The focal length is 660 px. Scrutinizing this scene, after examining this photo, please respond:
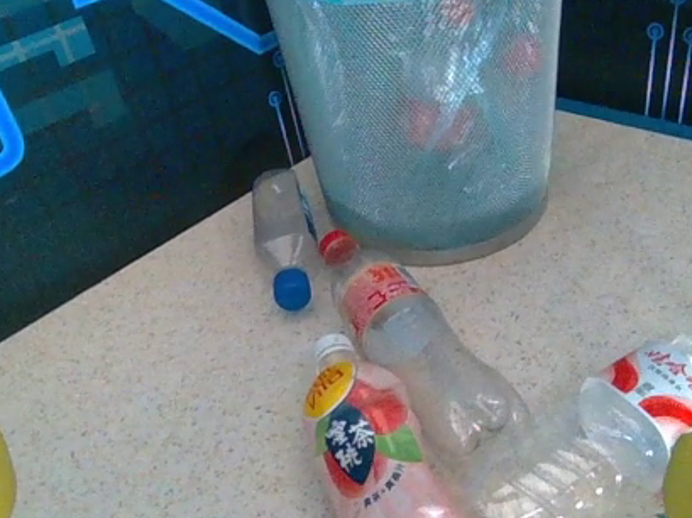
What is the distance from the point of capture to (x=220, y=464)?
0.452 metres

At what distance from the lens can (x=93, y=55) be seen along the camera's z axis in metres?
0.564

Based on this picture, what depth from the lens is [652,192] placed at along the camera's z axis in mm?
612

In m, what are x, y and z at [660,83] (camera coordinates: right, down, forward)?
(0.339, -0.189, 0.707)

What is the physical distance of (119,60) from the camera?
581mm

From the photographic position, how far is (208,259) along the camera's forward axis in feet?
2.112

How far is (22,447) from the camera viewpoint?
491 millimetres

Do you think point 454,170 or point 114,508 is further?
point 454,170

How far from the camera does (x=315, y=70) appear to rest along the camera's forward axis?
19.53 inches

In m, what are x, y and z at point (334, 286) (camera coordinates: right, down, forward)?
(-0.009, 0.021, 0.510)

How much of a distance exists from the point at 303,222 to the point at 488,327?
182 mm

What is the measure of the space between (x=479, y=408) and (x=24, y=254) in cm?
42.3

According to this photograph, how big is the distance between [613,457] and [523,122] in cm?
26.8

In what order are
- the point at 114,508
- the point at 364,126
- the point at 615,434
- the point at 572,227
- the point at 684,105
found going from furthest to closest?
the point at 684,105 > the point at 572,227 > the point at 364,126 > the point at 114,508 > the point at 615,434

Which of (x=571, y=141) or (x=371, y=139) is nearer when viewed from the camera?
(x=371, y=139)

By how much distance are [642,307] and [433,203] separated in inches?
6.92

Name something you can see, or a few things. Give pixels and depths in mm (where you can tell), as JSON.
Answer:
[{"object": "blue-capped bottle", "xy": [280, 227], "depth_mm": 575}, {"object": "white-capped bottle", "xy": [675, 380], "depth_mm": 371}, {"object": "clear red-capped bottle", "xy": [435, 349]}, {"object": "pink-labelled bottle", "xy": [379, 484], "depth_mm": 353}]

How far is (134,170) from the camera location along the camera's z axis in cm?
63.0
